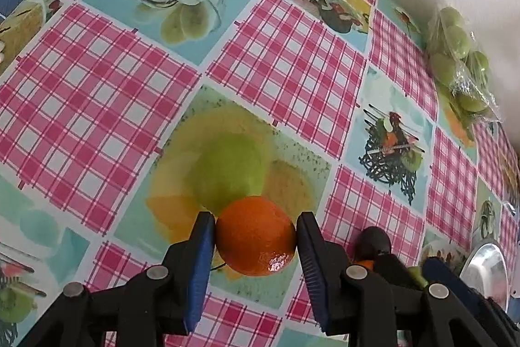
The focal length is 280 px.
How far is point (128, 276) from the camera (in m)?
0.133
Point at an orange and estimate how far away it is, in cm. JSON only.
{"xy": [254, 244], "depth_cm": 10.7}
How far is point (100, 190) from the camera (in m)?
0.142
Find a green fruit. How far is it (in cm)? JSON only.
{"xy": [228, 172], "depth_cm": 14.1}
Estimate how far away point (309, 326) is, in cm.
16.3
